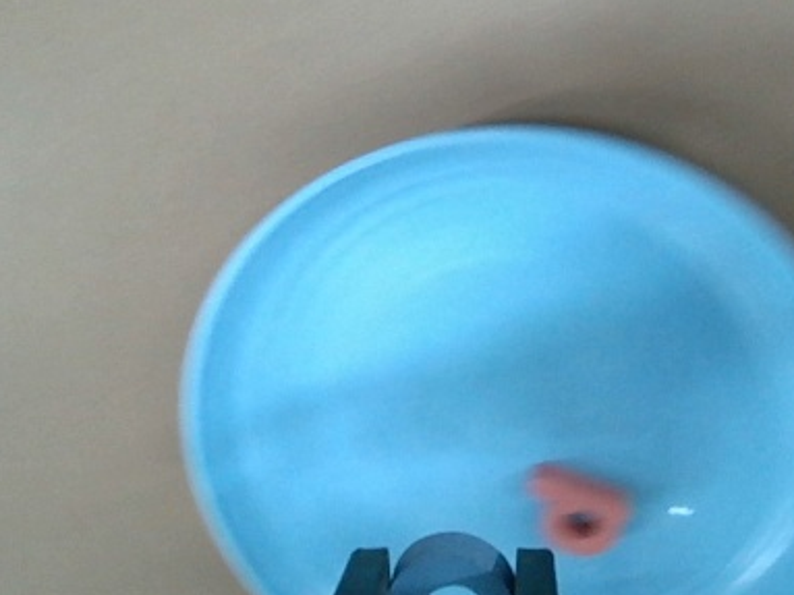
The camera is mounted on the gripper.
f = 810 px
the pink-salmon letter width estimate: 1.2 in
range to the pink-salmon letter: 9.8 in
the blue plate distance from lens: 9.2 in
